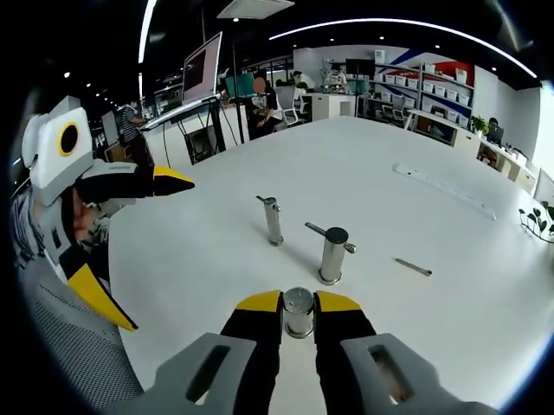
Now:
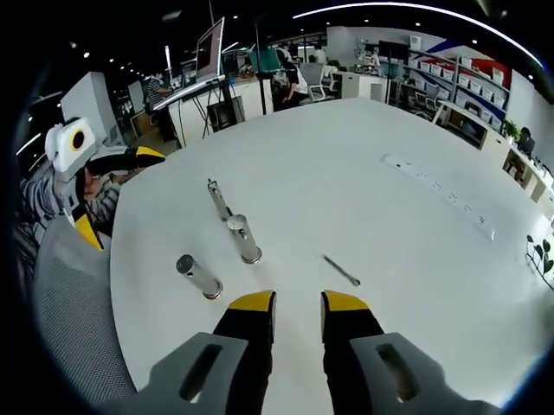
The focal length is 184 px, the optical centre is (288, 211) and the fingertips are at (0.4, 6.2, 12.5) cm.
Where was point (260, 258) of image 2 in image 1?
[340, 278]
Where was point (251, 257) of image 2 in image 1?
[331, 278]
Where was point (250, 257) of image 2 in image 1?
[330, 278]
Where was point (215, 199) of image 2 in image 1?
[271, 218]
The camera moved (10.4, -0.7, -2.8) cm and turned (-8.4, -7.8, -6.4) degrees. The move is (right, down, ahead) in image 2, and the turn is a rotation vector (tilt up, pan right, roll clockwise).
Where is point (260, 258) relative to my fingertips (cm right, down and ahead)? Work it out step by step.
In image 1: (340, 278)
Lens distortion: small
Without the rotation = (340, 278) rotated by (8.4, 7.8, 6.4) degrees = (359, 258)
Parallax in x = 359 - 260 = 99 px
Pixels from centre = 359 - 288 = 71 px
Depth = (focal length · move right - pixels from centre · move ahead) / parallax = (184 · 10.4 - 71 · (-2.8)) / 99 = (1913.6 - (-198.8)) / 99 = 2112.4 / 99 = 21.3 cm
Right of the camera ≈ -3.2 cm
Down from the camera ≈ 5.7 cm
From the fingertips = (right, down, depth) - fingertips = (-3.2, 5.7, 21.3) - (0.4, 6.2, 12.5) = (-3.6, -0.5, 8.8) cm
Would closing now pinch that exact spot? no
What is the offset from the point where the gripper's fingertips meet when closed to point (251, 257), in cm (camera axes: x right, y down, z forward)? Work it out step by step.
In image 1: (331, 278)
Lens distortion: small
Without the rotation = (331, 278) rotated by (8.4, 7.8, 6.4) degrees = (350, 256)
Parallax in x = 350 - 251 = 99 px
Pixels from centre = 350 - 288 = 62 px
Depth = (focal length · move right - pixels from centre · move ahead) / parallax = (184 · 10.4 - 62 · (-2.8)) / 99 = (1913.6 - (-173.6)) / 99 = 2087.2 / 99 = 21.1 cm
Right of the camera ≈ -4.3 cm
Down from the camera ≈ 5.4 cm
From the fingertips = (right, down, depth) - fingertips = (-4.3, 5.4, 21.1) - (0.4, 6.2, 12.5) = (-4.7, -0.8, 8.6) cm
Would closing now pinch that exact spot? no
